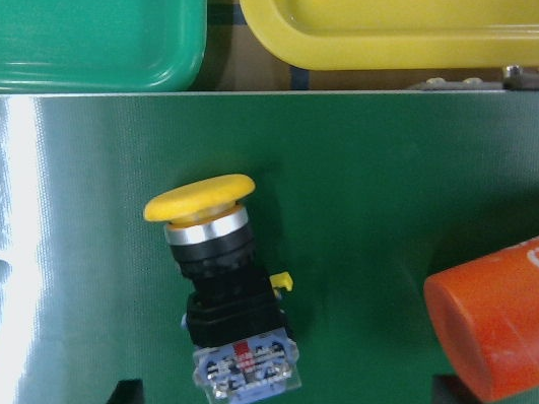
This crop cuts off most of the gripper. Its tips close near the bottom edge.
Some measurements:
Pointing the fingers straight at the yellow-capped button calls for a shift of two centimetres left and three centimetres up.
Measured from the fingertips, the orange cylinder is seven centimetres away.
